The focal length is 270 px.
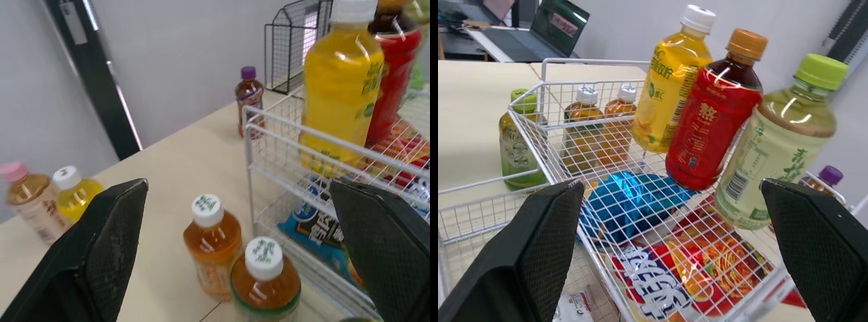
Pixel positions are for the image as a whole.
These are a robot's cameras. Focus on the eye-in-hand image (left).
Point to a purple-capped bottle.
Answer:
(249, 101)

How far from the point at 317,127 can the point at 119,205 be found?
0.206m

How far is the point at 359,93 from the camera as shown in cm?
20.1

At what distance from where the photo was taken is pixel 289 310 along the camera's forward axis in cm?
21.8

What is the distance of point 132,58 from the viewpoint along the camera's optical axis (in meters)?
0.694

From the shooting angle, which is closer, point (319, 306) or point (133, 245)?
point (133, 245)

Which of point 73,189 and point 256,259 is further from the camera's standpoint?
point 73,189

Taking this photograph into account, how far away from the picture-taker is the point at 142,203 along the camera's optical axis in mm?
96

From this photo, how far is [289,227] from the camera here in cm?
35.9

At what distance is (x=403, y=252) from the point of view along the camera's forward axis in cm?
6.5

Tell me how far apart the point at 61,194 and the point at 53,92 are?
0.381 metres

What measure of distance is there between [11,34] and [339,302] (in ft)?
2.330

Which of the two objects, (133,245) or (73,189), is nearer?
(133,245)

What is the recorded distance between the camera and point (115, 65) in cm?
67.6

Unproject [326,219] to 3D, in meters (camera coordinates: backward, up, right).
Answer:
(-0.314, -0.066, 0.130)

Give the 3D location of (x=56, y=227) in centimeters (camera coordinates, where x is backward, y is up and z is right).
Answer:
(-40.9, -9.9, -24.7)

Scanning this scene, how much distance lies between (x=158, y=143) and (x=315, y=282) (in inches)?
17.89

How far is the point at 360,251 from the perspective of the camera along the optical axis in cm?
8.2
